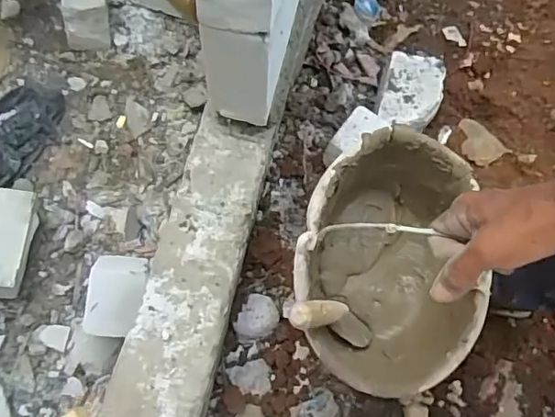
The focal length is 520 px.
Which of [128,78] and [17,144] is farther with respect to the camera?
[128,78]

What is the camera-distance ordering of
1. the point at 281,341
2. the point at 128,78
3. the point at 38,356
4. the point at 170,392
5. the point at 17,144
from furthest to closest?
the point at 128,78 > the point at 17,144 > the point at 38,356 > the point at 281,341 > the point at 170,392

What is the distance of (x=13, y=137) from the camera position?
1.23m

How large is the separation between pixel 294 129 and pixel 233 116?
0.24 metres

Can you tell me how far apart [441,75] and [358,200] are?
0.43 metres

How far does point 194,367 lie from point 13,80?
930 mm

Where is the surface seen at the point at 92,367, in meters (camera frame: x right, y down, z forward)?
(-0.364, 0.313, 1.044)

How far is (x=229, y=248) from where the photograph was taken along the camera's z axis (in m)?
0.85

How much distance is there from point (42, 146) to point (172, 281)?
623 millimetres

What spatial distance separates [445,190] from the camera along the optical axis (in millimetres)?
714

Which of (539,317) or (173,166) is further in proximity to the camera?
(173,166)

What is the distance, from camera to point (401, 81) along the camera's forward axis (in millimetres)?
1078

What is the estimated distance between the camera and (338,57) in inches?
48.79

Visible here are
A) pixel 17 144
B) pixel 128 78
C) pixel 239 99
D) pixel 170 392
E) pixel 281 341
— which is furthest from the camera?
pixel 128 78

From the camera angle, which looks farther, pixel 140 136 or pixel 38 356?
pixel 140 136

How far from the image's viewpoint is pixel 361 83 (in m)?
1.21

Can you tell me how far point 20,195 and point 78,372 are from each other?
1.233 feet

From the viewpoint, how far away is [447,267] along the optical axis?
41.1 centimetres

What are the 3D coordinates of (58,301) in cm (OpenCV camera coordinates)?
(-45.2, 19.2, 109.7)

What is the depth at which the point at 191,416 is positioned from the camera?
2.389 feet

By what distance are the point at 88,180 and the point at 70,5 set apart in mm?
467

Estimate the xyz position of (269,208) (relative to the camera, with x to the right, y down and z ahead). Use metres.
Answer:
(-0.016, -0.001, 1.031)

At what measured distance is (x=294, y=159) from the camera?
3.508 feet
